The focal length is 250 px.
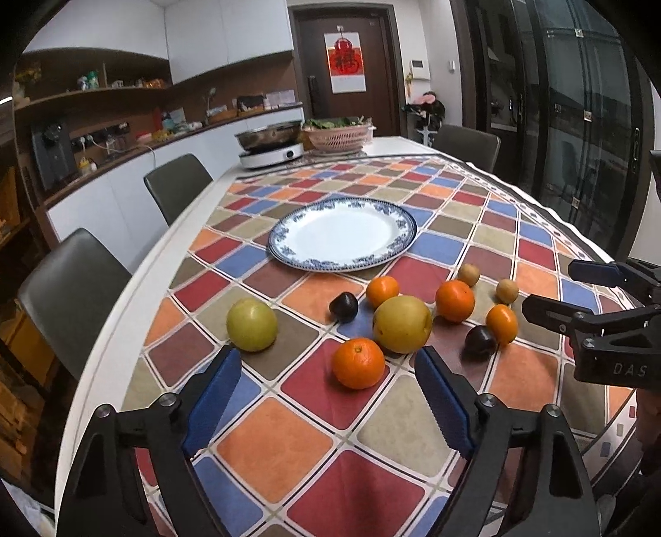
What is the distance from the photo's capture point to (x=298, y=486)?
0.131 m

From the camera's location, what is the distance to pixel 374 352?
0.181 metres

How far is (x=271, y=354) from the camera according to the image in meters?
0.224

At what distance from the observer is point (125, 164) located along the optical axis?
32.83 inches

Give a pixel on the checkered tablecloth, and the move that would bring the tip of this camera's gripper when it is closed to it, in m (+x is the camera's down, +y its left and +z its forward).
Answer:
[269,446], offset (0.088, 0.043, 0.025)

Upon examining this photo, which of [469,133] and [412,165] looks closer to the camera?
[412,165]

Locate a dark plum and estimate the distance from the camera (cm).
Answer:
(344,307), 23.4 cm

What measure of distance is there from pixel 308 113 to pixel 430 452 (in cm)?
239.6

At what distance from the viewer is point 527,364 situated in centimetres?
16.8

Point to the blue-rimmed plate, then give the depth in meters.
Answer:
(342, 234), 0.374 meters

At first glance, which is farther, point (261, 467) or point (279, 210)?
point (279, 210)

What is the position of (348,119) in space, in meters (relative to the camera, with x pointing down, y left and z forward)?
(-0.652, -0.083, 0.881)

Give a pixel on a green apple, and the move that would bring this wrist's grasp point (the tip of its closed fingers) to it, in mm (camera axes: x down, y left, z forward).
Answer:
(251, 324), offset (3, 66, 80)

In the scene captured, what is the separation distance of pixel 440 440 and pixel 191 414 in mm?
163

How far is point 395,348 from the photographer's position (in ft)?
0.629

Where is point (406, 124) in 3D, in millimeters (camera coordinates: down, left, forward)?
(-1507, -761, 2040)

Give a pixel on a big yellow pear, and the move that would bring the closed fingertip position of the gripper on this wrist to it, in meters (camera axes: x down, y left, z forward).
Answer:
(402,323), offset (-0.002, -0.057, 0.055)

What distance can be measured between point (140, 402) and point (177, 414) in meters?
0.201

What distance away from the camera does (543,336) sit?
0.606 feet

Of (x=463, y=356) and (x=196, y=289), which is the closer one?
(x=463, y=356)

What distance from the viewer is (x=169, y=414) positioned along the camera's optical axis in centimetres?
6.1

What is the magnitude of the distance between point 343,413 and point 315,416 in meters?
0.021
